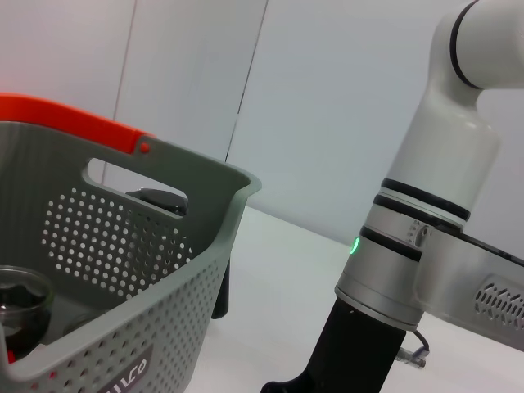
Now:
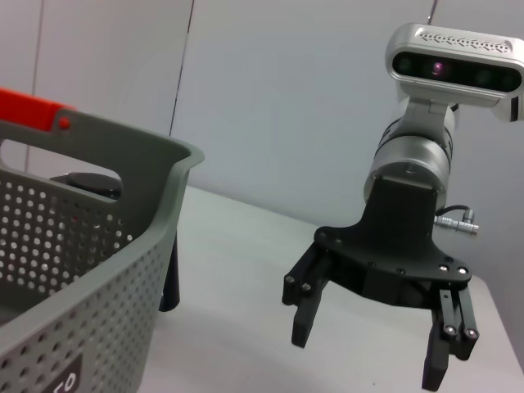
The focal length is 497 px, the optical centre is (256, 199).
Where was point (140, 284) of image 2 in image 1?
[200, 291]
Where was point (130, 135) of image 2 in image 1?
[199, 162]
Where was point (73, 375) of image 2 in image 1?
[144, 361]
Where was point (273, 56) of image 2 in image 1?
[330, 87]
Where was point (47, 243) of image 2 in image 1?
[120, 249]
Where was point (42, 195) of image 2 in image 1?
[120, 207]
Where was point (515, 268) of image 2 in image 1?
out of view
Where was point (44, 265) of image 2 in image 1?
[116, 268]
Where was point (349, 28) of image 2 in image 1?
[405, 64]
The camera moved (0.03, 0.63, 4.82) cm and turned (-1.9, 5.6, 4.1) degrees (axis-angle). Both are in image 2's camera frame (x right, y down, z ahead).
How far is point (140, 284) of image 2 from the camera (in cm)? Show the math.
Match in image 1: (200, 291)
Lens distortion: small
Without the rotation = (200, 291) rotated by (1.9, -5.6, -4.1) degrees = (157, 281)
Shift in x = 157 - 140 = 17 px
Pixels from centre = 157 - 256 = -99 px
Depth = (focal length * move right - pixels from centre * move ahead) / shift = (497 * 0.03 - (-99) * 4.82) / 17 = (14.91 - (-477.18)) / 17 = 492.09 / 17 = 28.9 cm
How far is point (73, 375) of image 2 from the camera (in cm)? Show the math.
Match in image 1: (144, 361)
Lens distortion: small
Without the rotation = (144, 361) rotated by (1.9, -5.6, -4.1) degrees = (105, 356)
Shift in x = 105 - 73 = 32 px
Pixels from centre = 105 - 256 = -151 px
Depth = (focal length * move right - pixels from centre * move ahead) / shift = (497 * 0.03 - (-151) * 4.82) / 32 = (14.91 - (-727.82)) / 32 = 742.73 / 32 = 23.2 cm
